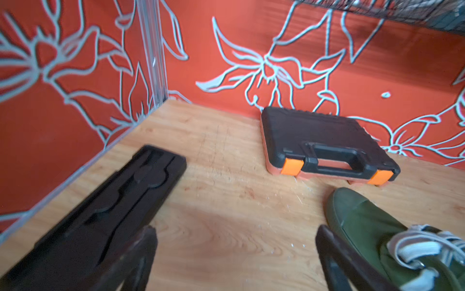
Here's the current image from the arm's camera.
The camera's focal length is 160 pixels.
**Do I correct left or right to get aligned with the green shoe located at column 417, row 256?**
Right

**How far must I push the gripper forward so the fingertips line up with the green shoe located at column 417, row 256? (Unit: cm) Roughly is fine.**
5cm

